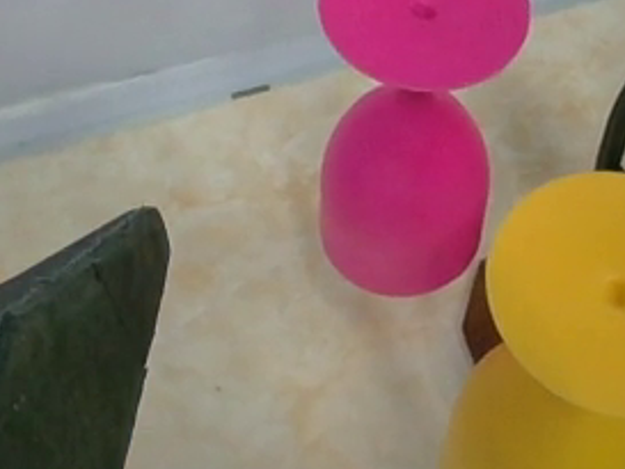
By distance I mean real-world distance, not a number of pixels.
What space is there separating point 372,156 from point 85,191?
10.48 inches

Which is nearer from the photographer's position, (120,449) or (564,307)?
(120,449)

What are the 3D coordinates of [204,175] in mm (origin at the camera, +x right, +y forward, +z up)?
(-67, 582, 39)

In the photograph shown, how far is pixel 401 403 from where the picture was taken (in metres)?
0.507

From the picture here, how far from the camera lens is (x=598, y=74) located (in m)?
0.616

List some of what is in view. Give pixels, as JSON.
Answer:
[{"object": "orange glass", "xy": [571, 424]}, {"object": "pink glass", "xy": [406, 170]}]

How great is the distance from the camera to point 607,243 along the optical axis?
0.250m

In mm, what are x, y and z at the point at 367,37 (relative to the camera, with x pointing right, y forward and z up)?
(19, 306, 68)

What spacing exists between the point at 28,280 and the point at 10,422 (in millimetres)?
23

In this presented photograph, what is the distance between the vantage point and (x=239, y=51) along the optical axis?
2.029ft

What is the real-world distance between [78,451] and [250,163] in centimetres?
46.9

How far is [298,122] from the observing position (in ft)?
1.971

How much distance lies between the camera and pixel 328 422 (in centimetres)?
50.3

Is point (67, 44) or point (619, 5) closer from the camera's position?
point (67, 44)

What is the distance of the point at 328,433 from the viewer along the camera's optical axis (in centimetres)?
50.1

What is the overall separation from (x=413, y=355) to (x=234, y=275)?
0.380 ft

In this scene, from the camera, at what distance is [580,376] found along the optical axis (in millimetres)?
230

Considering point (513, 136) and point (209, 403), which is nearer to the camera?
point (209, 403)
